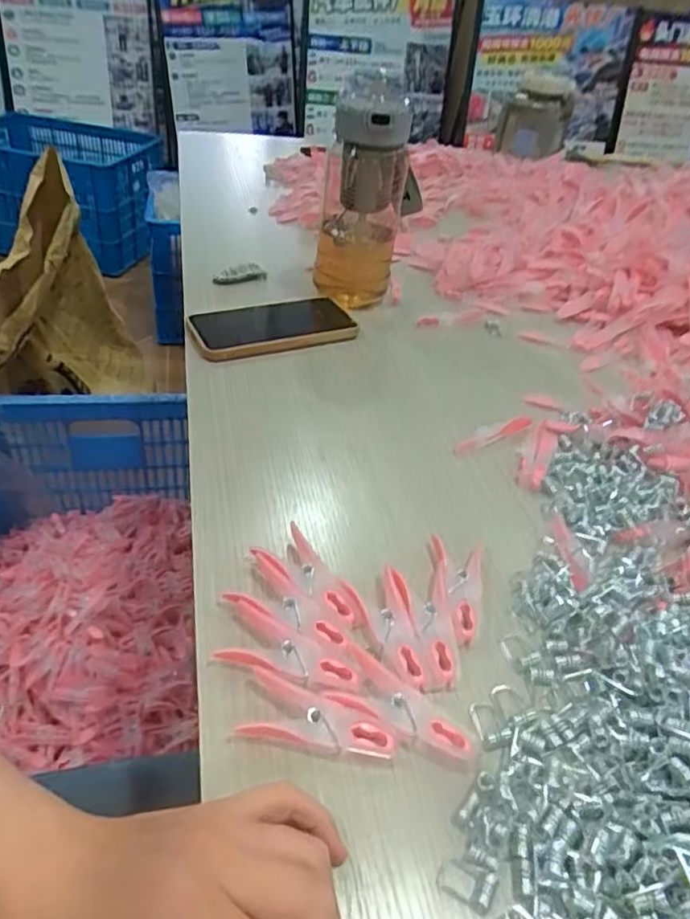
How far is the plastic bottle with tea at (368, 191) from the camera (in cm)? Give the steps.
Edge pixels: (379, 70), (350, 310)
Actual size ≈ 24.7 cm
Size in the image = √((379 − 350)² + (310 − 70)²) = 242 px
Focal length ≈ 620 px
Depth = focal length × actual size ÷ size in the image = 620 × 24.7 ÷ 242 = 63.3 cm
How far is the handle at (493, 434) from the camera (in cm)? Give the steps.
Edge pixels: (454, 449), (533, 420)
Actual size ≈ 6.8 cm
Size in the image = √((533 − 454)² + (449 − 420)²) = 84 px
Depth = focal length × actual size ÷ size in the image = 620 × 6.8 ÷ 84 = 50.2 cm
